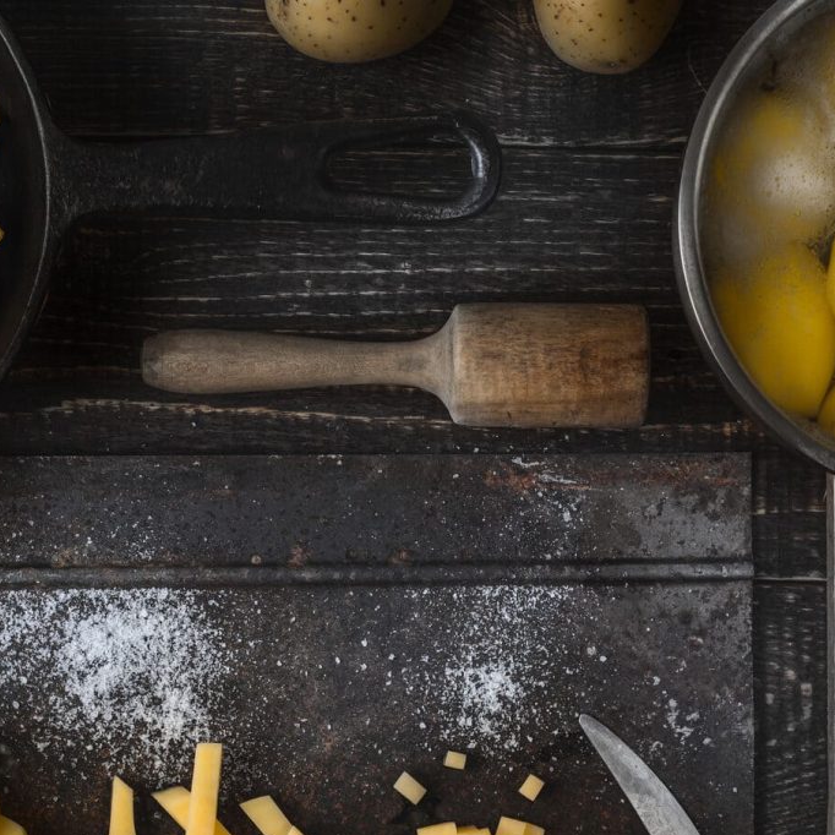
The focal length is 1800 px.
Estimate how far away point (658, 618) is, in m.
0.845
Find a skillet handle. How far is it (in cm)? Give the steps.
Position in the image: (263, 174)
Edge pixels: (52, 183), (497, 169)
Size in the image = √((497 - 52)² + (183 - 169)²) = 445 px
Physical size ≈ 18.7 cm
Depth = focal length × physical size / size in the image = 1800 × 18.7 / 445 = 75.6 cm
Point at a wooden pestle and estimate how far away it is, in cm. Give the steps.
Position in the image: (446, 366)
Edge pixels: (142, 361), (649, 366)
Size in the image = √((649 - 142)² + (366 - 361)²) = 507 px
Physical size ≈ 22.4 cm
Depth = focal length × physical size / size in the image = 1800 × 22.4 / 507 = 79.5 cm
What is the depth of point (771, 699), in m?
0.845
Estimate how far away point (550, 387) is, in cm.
79.1
